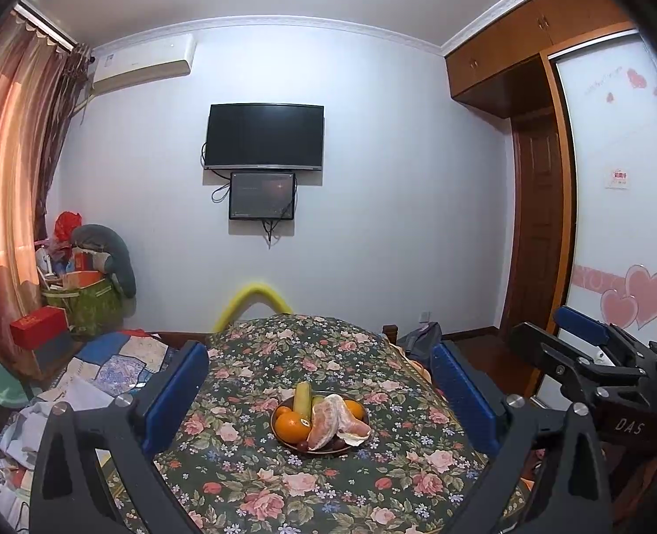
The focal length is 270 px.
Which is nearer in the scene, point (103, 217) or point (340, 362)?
point (340, 362)

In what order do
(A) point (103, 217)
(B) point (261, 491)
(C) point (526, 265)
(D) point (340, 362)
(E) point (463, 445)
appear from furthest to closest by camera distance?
(C) point (526, 265)
(A) point (103, 217)
(D) point (340, 362)
(E) point (463, 445)
(B) point (261, 491)

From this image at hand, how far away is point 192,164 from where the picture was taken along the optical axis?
4.800ft

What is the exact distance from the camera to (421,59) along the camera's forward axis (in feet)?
5.283

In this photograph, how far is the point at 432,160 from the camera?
1.776 meters

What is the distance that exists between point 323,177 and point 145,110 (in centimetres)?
136.4

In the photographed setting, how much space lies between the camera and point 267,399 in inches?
21.79

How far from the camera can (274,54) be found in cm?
141.5

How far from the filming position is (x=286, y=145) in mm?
1496

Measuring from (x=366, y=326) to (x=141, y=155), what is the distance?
6.494 ft

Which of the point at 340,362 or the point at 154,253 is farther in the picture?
the point at 154,253

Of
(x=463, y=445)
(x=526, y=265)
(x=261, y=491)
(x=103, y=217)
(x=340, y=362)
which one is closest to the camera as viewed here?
(x=261, y=491)

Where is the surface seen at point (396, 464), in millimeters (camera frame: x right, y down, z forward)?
(119, 338, 361)

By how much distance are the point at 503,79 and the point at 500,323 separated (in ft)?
6.698

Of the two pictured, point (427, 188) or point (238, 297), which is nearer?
point (238, 297)

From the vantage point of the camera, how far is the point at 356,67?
1543 millimetres

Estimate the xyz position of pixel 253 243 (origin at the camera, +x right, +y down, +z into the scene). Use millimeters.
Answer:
(-464, -144, 1634)

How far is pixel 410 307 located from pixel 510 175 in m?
1.503

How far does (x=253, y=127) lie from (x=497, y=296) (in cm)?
241.2

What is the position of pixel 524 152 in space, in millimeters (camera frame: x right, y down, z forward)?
(1682, -975, 1708)

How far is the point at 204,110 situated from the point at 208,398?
5.519 ft

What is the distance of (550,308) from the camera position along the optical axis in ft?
5.138

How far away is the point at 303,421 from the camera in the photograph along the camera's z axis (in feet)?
1.365
